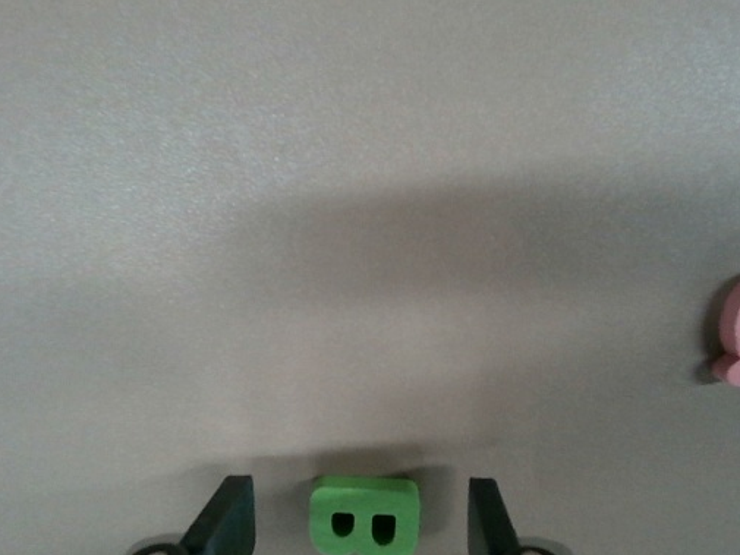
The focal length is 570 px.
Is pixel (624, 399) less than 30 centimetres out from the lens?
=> yep
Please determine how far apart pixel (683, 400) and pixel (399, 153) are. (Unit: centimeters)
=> 10.7 centimetres
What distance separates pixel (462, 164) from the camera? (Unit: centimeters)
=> 15.2 centimetres
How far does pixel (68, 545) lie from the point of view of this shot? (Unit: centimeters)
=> 17.0 centimetres
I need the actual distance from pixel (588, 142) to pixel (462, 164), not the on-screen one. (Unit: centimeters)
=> 3.4 centimetres
